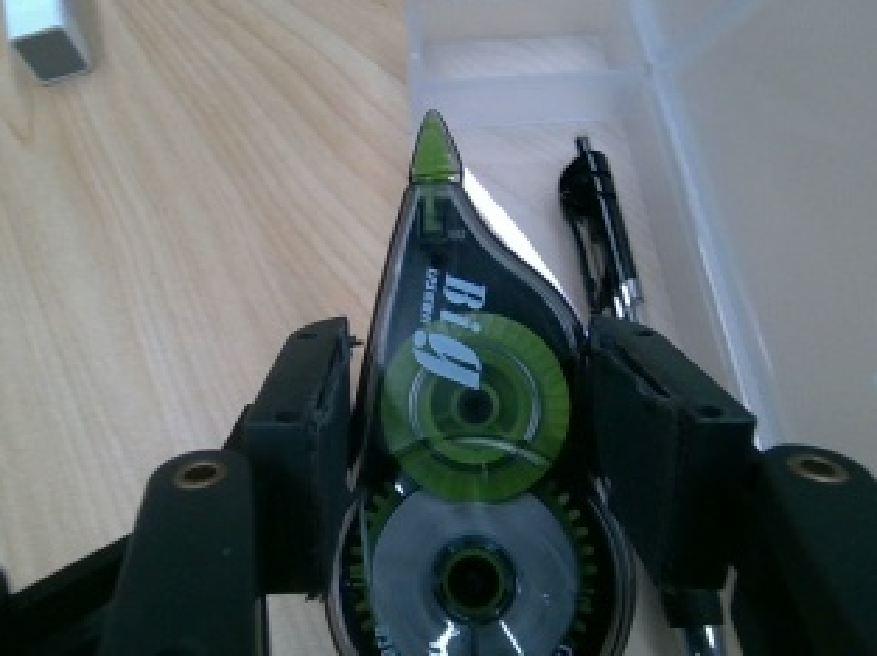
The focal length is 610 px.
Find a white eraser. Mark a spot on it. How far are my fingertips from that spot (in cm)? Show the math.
Where the fingertips would meet: at (464, 354), depth ≈ 11.2 cm
White eraser: at (43, 32), depth ≈ 20.1 cm
Ahead = object depth - fingertip depth = 20.1 - 11.2 = 8.9 cm
Right of the fingertips ≈ -13.3 cm
Down from the fingertips ≈ -10.2 cm
Distance = sqrt(ahead^2 + right^2 + down^2) = sqrt(8.9^2 + (-13.3)^2 + (-10.2)^2) = 19.0 cm
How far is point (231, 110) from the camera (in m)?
0.207
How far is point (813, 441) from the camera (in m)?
0.149
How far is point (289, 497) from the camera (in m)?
0.071
